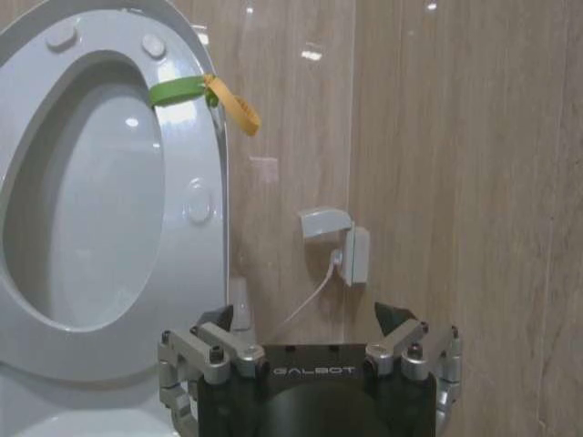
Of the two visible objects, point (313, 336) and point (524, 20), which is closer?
point (524, 20)

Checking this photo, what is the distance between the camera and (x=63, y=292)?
1.381ft

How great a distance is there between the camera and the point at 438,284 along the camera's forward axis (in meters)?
0.473

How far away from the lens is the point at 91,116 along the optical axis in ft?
1.513

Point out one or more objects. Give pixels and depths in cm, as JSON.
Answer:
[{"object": "lid", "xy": [101, 23], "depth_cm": 45.7}]

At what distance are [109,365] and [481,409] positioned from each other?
1.536ft

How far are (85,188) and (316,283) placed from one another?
0.518 m

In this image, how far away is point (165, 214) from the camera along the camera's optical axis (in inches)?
15.11

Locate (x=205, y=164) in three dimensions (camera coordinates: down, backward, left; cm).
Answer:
(-6.2, -41.2, 12.8)

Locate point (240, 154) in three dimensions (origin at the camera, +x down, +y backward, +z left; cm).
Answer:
(-13.3, -75.4, 14.3)

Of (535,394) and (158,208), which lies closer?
(535,394)

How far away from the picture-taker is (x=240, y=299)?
583 mm

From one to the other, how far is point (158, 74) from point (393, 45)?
48.3 centimetres

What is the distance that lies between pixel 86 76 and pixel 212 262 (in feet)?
1.015

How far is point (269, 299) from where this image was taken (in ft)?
2.485

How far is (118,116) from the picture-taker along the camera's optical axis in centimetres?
46.7

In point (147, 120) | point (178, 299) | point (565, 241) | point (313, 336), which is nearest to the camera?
point (565, 241)

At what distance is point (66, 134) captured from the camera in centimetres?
44.3
